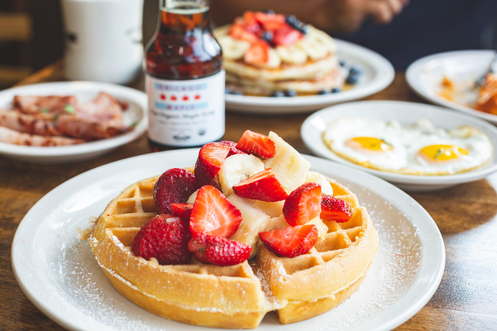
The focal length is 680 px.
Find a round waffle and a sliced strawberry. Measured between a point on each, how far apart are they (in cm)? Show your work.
Round waffle: at (232, 281), depth: about 40.6 cm
Sliced strawberry: at (218, 249), depth: about 41.1 cm
Difference in the image plane: about 2.0 cm
Depth difference = 41.1 - 40.6 = 0.5 cm
Straight-line distance = sqrt(difference in the image plane^2 + depth difference^2) = sqrt(2.0^2 + 0.5^2) = 2.1 cm
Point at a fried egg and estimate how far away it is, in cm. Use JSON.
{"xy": [408, 145], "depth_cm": 64.8}
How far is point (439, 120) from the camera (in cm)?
69.5
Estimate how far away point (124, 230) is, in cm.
45.2
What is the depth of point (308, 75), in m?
0.811
